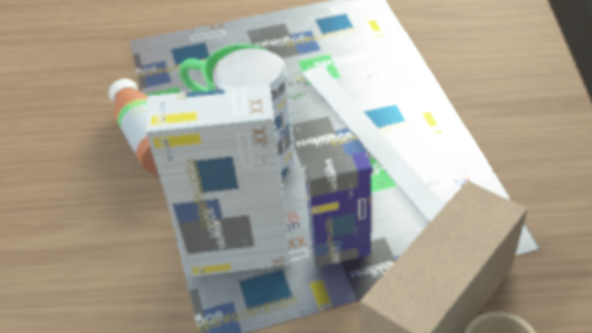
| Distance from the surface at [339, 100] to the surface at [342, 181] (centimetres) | 24.3 |
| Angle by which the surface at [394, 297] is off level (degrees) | 0 |
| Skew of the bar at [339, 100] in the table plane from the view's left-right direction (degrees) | 63 |
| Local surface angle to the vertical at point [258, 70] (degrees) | 90 |
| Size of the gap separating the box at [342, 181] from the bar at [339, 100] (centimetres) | 6.3 |
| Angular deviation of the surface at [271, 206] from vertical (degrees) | 0 |
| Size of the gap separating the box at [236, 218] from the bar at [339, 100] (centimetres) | 12.2 |
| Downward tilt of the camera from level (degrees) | 45 |
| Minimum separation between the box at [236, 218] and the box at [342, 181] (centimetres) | 2.0 |
